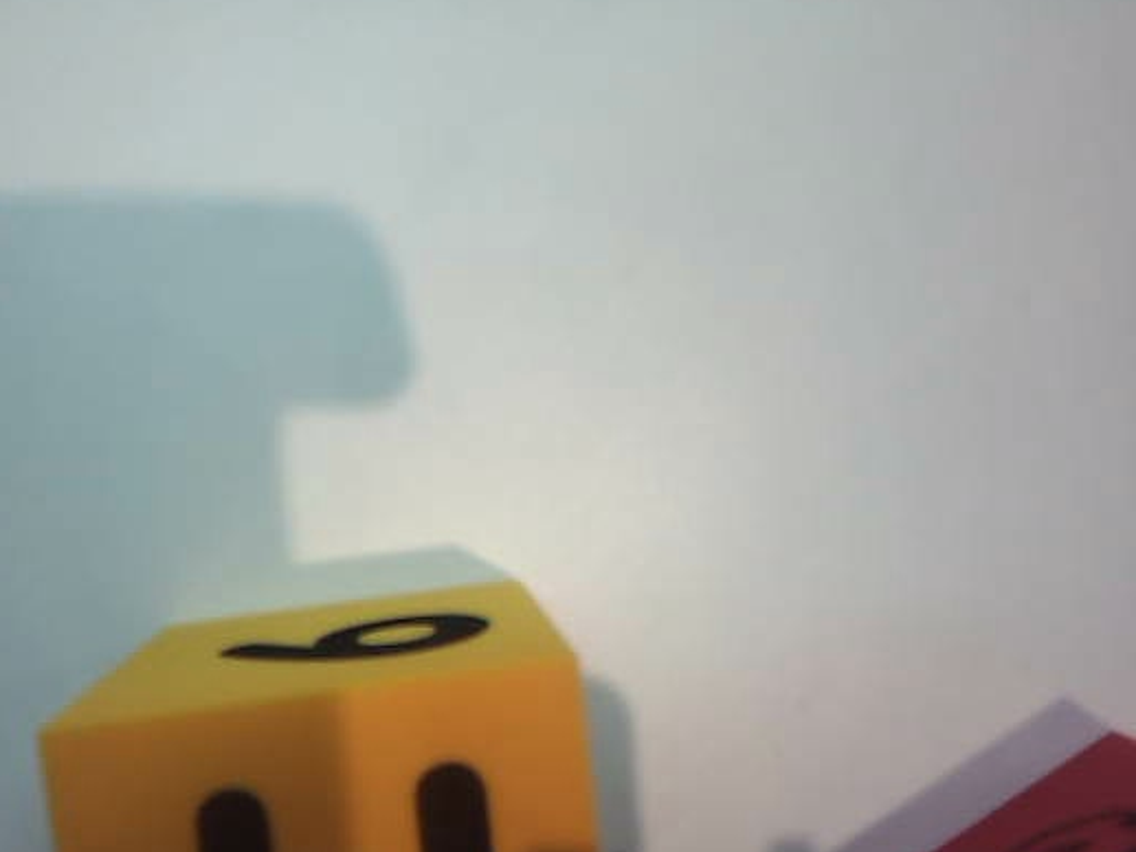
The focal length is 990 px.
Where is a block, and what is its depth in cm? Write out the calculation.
Position in the image: (324, 811)
Edge pixels: (56, 846), (592, 795)
Span in the image = √((592 − 56)² + (846 − 795)²) = 538 px
Actual span ≈ 4.8 cm
Distance = focal length × actual span / span in the image = 990 × 4.8 / 538 = 8.8 cm
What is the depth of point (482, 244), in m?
0.140
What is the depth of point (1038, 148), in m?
0.142
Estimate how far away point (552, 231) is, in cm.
14.0
